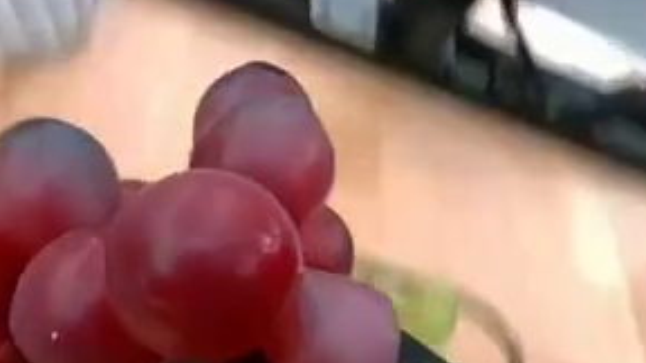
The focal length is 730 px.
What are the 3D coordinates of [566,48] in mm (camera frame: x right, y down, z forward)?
(217, -120, 685)

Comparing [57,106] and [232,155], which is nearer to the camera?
[232,155]

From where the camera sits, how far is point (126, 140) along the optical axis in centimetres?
39.9

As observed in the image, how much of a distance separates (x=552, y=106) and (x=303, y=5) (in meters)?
0.204

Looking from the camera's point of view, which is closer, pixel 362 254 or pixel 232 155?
pixel 232 155

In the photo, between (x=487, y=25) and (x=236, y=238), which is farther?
(x=487, y=25)

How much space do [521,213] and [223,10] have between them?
0.250 m

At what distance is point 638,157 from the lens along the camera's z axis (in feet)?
1.972

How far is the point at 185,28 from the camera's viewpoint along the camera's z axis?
48.2 cm

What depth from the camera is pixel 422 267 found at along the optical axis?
17.20 inches

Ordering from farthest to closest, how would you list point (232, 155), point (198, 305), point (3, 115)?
point (3, 115)
point (232, 155)
point (198, 305)

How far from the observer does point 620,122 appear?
61.0 cm

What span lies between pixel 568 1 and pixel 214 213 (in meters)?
3.006

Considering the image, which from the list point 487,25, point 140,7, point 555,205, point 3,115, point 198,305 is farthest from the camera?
point 487,25

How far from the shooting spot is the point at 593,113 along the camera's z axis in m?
0.570

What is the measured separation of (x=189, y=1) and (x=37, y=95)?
14.9 centimetres

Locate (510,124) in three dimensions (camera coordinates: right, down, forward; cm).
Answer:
(14.1, -4.3, 57.4)

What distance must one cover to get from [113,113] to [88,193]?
0.316 metres

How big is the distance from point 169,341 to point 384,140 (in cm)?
42.4

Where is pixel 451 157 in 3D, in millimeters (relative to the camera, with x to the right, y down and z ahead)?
(88, -16, 516)

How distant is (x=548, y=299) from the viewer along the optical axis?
1.532 ft

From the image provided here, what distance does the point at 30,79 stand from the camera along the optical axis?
1.302 feet

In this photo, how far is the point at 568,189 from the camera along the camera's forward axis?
55.2cm
